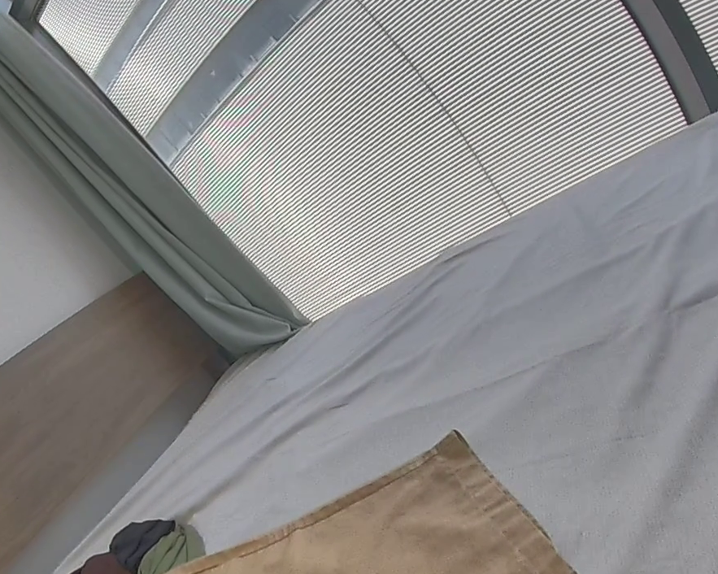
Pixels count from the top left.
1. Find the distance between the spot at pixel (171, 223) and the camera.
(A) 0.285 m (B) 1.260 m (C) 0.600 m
B
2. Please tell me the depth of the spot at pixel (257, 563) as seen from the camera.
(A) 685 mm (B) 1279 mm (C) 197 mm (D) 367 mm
D
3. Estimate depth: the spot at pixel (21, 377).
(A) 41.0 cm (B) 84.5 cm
B
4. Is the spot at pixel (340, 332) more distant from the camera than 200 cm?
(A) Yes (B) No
B
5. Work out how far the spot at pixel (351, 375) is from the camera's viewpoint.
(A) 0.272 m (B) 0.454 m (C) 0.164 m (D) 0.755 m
D
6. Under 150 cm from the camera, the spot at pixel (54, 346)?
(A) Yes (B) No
A
